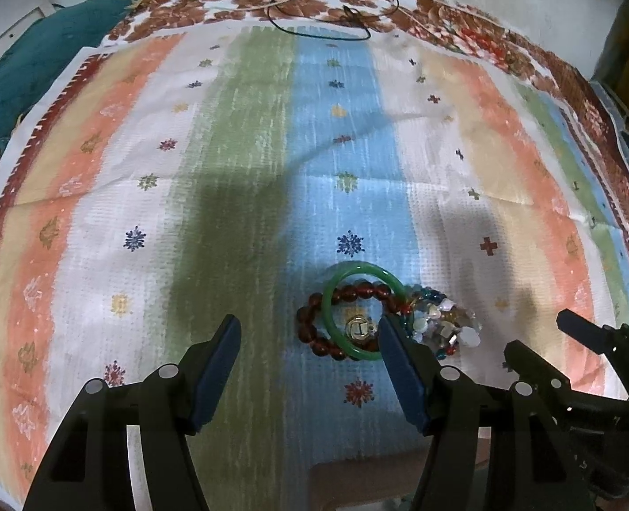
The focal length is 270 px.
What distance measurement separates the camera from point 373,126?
0.274m

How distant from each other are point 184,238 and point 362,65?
35.0 cm

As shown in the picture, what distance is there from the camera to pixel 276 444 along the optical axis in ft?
0.500

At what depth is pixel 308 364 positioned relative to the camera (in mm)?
180

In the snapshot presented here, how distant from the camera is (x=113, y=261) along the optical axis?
0.187m

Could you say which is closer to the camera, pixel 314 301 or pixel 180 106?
pixel 314 301

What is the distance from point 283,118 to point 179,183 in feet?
0.432

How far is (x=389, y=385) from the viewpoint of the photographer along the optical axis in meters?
0.179

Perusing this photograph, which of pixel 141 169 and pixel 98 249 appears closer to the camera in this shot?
pixel 98 249

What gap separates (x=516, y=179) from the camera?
0.903ft

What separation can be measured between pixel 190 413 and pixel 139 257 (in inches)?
6.92

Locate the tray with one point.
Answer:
(362, 492)

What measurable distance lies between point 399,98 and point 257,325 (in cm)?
32.3

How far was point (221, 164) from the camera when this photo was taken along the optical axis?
9.35 inches

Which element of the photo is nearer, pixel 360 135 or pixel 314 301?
pixel 314 301

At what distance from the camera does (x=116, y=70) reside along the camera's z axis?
1.004 ft

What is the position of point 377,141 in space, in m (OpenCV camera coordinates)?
(0.066, -0.120, 0.263)

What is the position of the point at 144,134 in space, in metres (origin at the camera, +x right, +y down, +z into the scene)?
(-0.195, -0.140, 0.246)
